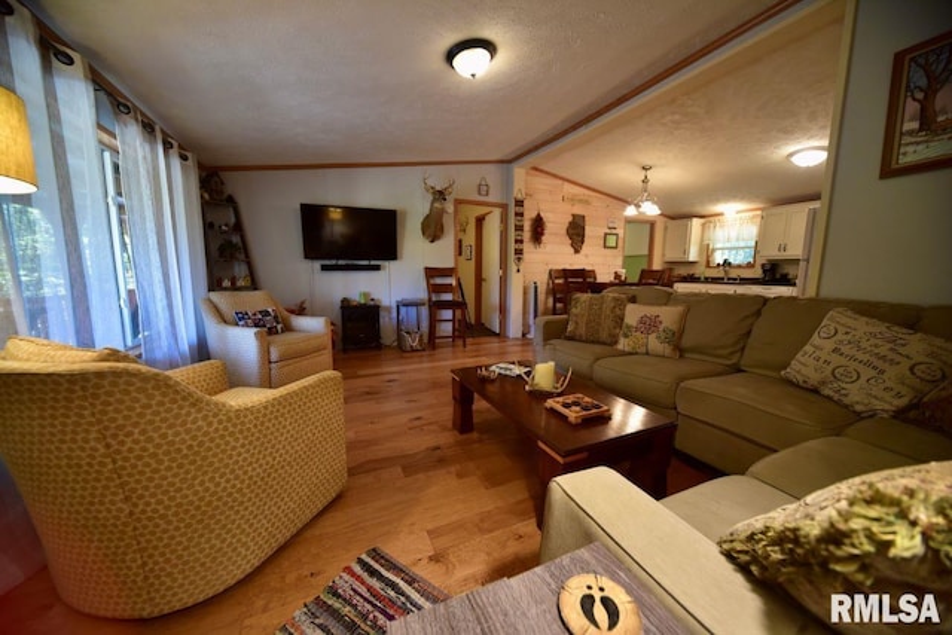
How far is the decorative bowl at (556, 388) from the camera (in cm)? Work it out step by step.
Edge pixels: (525, 386), (571, 380)
Physical span ≈ 23.0 cm
Span in the image = √((571 - 525)² + (386 - 380)²) = 46 px
Focal length ≈ 340 px
Distance = focal length × physical span / span in the image = 340 × 23.0 / 46 = 170.0 cm
